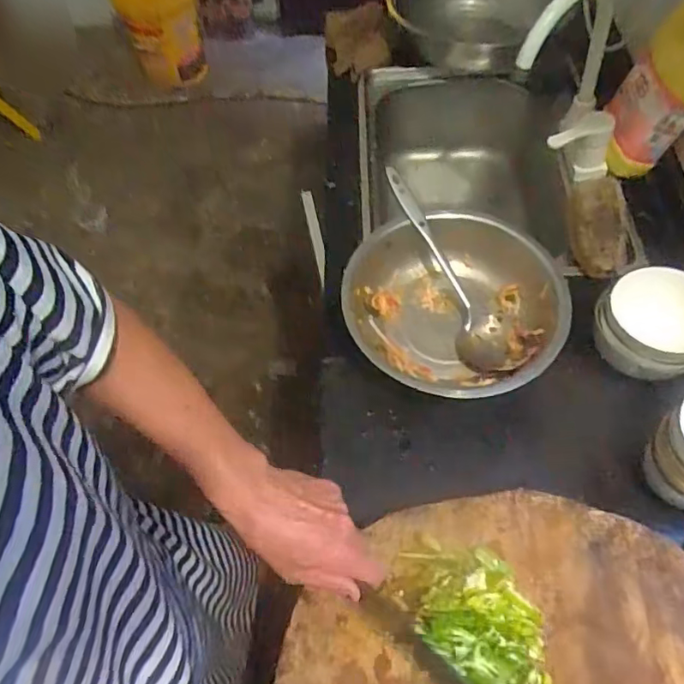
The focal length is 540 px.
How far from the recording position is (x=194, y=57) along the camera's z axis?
125.3cm

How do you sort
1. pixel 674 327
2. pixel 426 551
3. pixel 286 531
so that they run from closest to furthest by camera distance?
1. pixel 286 531
2. pixel 426 551
3. pixel 674 327

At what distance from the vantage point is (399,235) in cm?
75.0

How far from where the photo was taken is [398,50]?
1.007 meters

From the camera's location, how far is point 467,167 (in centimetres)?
121.0

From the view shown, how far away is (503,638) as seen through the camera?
1.556 ft

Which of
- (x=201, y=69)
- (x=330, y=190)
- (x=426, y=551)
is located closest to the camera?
(x=426, y=551)

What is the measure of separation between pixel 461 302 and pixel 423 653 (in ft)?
1.453

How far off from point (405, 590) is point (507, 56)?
3.034ft

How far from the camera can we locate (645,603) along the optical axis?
0.501 meters

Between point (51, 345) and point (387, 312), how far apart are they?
18.85 inches

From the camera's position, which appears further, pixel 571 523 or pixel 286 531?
pixel 571 523

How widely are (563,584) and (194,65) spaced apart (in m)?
1.269

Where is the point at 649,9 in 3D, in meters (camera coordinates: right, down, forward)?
(0.551, -0.597, 0.976)

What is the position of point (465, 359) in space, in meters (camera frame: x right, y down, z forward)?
(0.164, 0.023, 0.725)

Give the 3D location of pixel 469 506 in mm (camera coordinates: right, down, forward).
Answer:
(129, 166, 551)

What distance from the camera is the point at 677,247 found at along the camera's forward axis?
1.001 meters

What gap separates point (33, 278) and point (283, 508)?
24.1 cm

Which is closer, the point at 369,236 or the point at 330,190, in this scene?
the point at 369,236

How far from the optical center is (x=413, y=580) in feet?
1.683

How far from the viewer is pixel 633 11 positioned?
100.4cm

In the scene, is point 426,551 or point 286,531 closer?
point 286,531

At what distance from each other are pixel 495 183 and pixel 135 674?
1.107 metres
